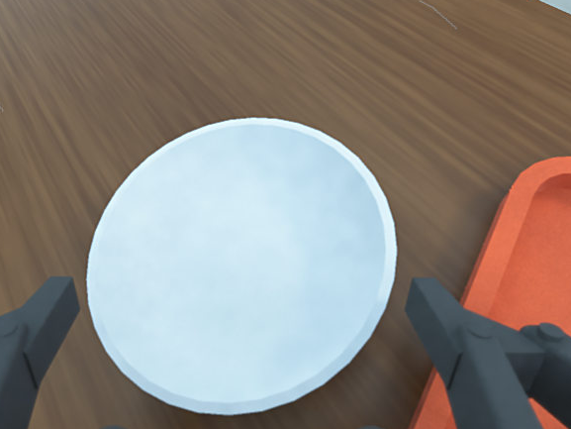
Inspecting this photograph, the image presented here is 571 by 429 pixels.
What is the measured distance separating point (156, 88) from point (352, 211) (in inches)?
5.19

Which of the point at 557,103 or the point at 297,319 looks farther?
the point at 557,103

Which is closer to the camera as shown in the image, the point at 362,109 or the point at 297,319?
the point at 297,319

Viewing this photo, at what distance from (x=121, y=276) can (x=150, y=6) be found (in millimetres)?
187

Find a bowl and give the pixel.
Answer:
[241, 266]

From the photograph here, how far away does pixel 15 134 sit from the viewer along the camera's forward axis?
21.1 cm

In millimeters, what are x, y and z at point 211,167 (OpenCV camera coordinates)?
(-31, -19, 166)

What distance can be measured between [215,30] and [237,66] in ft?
0.115

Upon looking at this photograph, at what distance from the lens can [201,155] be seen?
0.164 metres

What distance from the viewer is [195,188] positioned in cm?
16.6

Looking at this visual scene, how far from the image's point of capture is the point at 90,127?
0.205m

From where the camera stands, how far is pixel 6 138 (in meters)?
0.211

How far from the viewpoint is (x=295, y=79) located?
0.200 m

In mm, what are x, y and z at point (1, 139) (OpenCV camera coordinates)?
(-160, -42, 211)

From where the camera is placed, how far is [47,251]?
0.173m

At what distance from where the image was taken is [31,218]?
18.2 cm

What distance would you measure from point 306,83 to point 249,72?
3.1 centimetres
